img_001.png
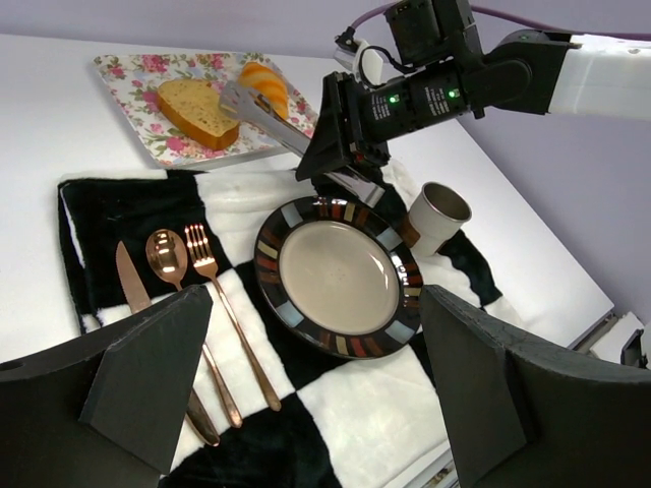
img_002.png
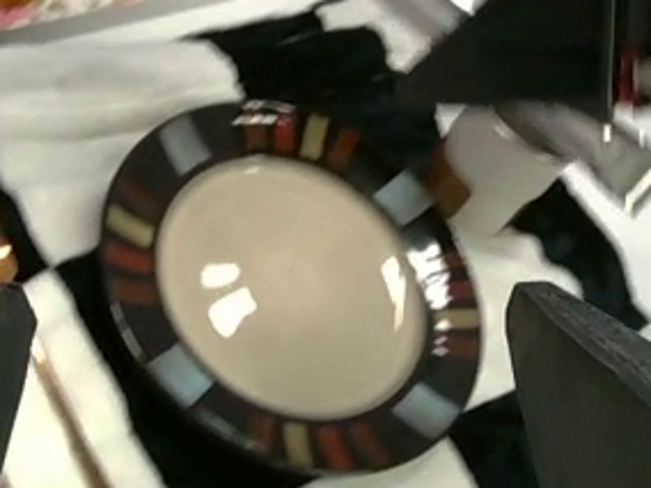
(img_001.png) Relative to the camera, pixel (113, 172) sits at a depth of 44 centimeters.
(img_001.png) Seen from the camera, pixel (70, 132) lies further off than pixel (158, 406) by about 36 centimeters.
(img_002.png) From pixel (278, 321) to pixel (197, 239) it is 6 centimeters.
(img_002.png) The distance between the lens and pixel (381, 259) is 53 centimeters.
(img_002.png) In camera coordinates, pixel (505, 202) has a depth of 56 centimeters.
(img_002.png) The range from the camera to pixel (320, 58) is 60 centimeters.
